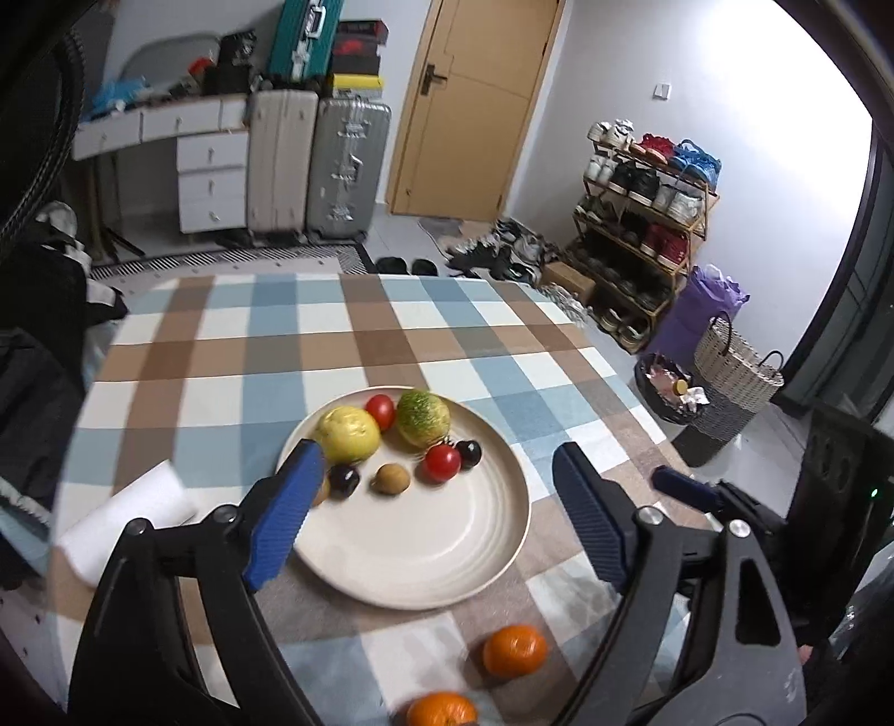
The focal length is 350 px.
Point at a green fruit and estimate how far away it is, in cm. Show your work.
Location: (423, 417)
Opposite edges: (423, 391), (423, 448)
Size in pixels = 448 - 391 = 57 px
Real size ~ 5.1 cm
Depth = focal length * real size / size in pixels = 350 * 5.1 / 57 = 31.3 cm
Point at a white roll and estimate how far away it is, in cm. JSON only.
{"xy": [160, 497], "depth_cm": 17.1}
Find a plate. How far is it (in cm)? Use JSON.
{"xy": [423, 548], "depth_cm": 24.3}
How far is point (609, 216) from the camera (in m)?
1.609
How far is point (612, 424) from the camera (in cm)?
41.0
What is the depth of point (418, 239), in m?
2.156
